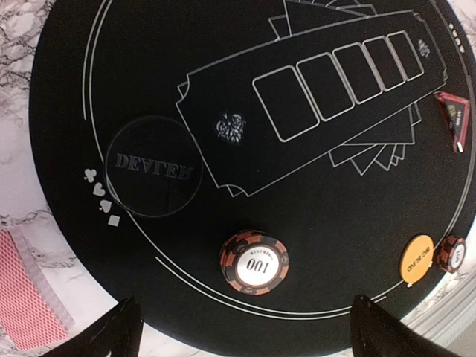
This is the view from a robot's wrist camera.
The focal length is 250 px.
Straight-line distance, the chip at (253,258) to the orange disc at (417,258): 6.7 inches.
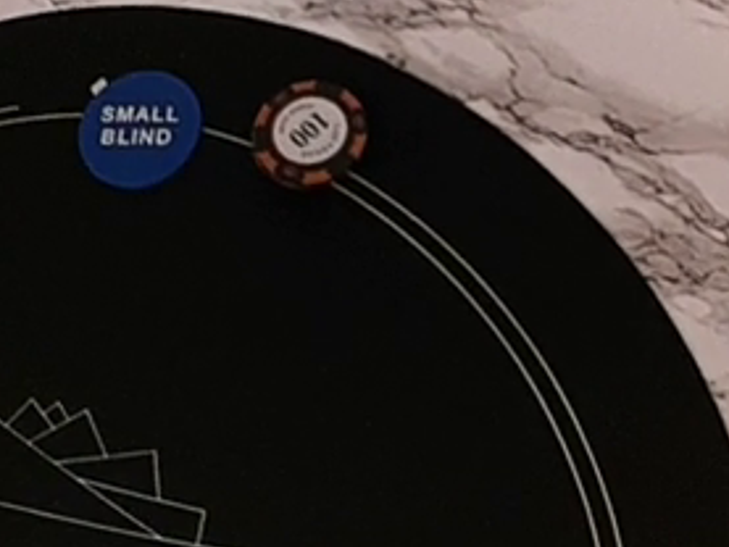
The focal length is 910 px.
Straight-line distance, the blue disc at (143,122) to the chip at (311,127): 2.7 inches.
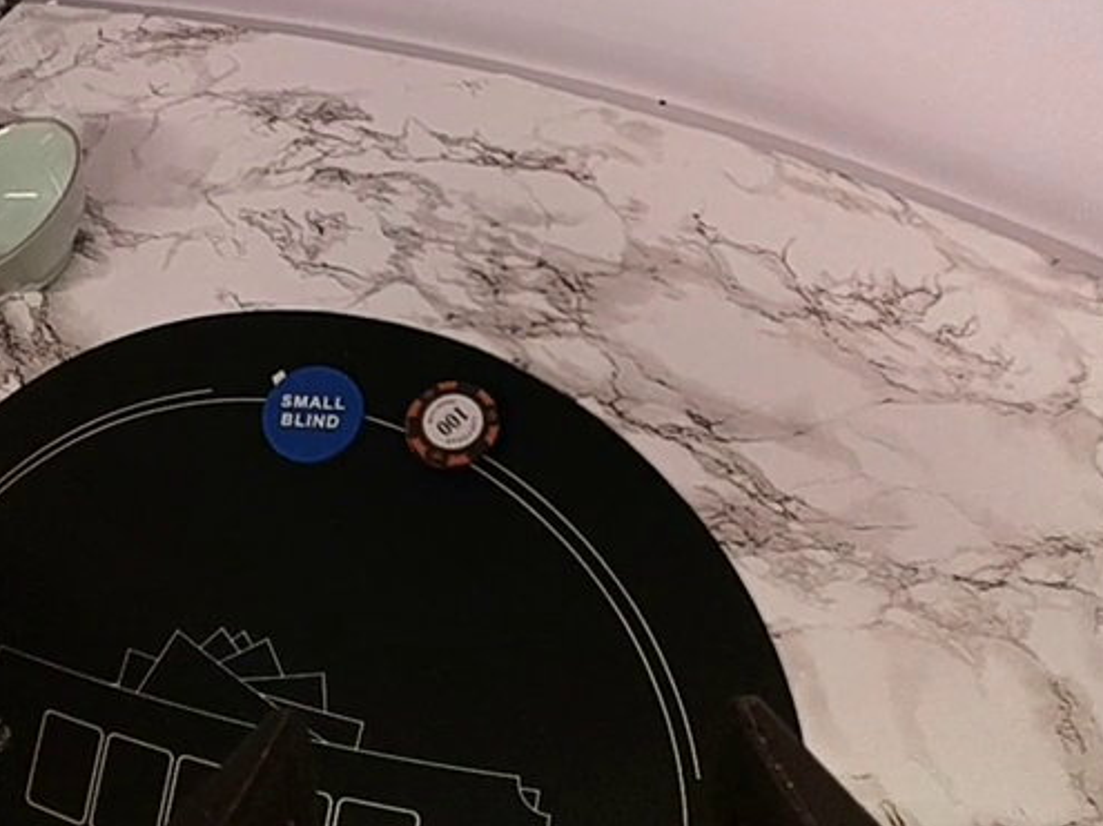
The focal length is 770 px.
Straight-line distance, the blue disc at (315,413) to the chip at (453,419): 2.6 inches.
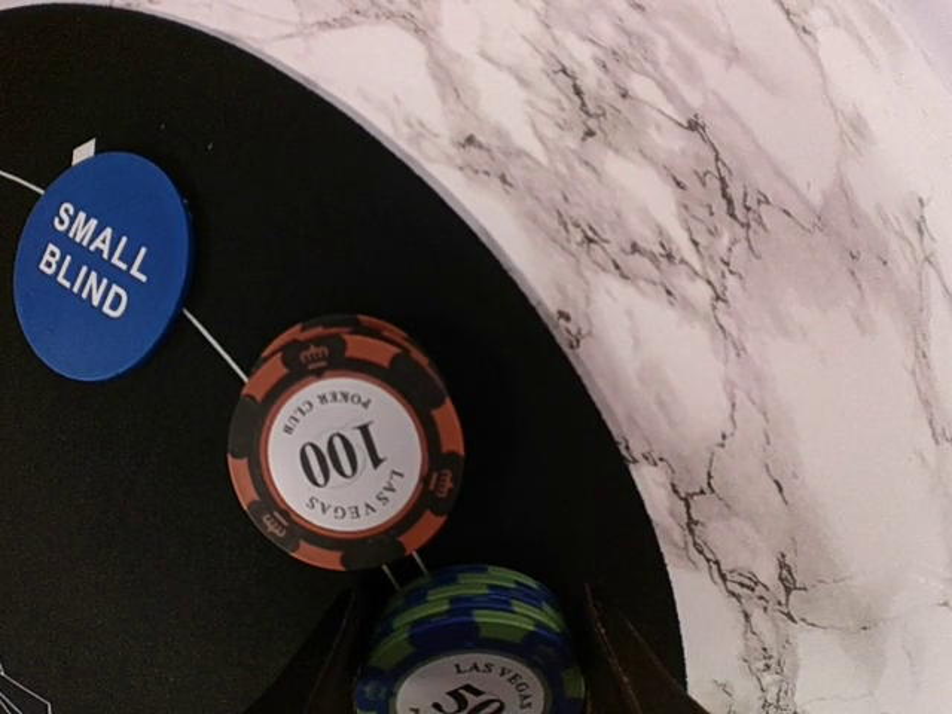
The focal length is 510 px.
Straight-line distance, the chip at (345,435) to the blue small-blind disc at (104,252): 2.6 inches.
